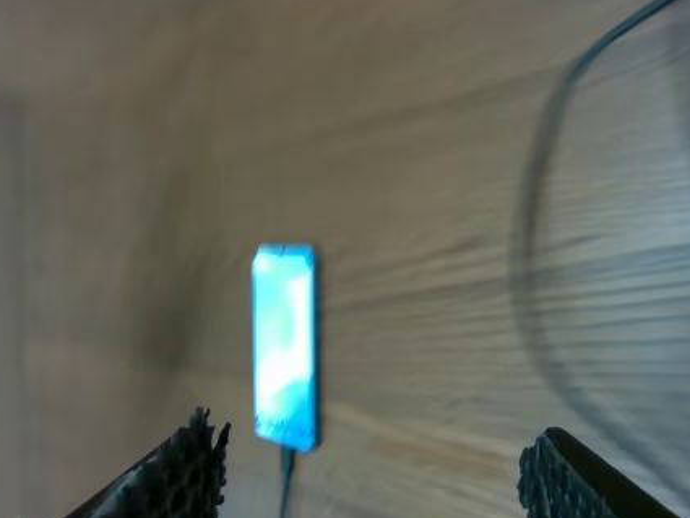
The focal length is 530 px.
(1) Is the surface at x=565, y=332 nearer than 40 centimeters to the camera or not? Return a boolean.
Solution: True
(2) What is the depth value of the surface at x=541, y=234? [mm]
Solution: ~292 millimeters.
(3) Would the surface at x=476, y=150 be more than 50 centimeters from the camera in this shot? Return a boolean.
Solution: False
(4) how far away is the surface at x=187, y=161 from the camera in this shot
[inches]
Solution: ~21.3 inches.
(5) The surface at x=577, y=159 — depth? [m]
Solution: ~0.277 meters.
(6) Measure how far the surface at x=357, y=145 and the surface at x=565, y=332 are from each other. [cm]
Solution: ~19.6 centimeters.
